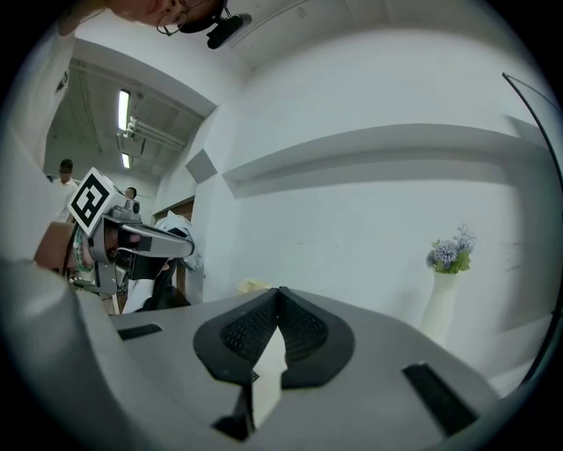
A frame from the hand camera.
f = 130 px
Which sits closer to the camera, the spot at (x=277, y=269) or the spot at (x=385, y=170), in this frame? Use a full sentence. Answer: Between the spot at (x=277, y=269) and the spot at (x=385, y=170), the lens is nearest to the spot at (x=385, y=170).
Which has the larger depth value, the spot at (x=383, y=237) or the spot at (x=316, y=236)? Use a full sentence. Answer: Comparing the spot at (x=316, y=236) and the spot at (x=383, y=237), the more distant object is the spot at (x=316, y=236).
Can you estimate how far the spot at (x=339, y=210) is from the spot at (x=277, y=269)? Use a full sentence. Answer: A string stretched from the spot at (x=277, y=269) to the spot at (x=339, y=210) would measure 44.0 cm.
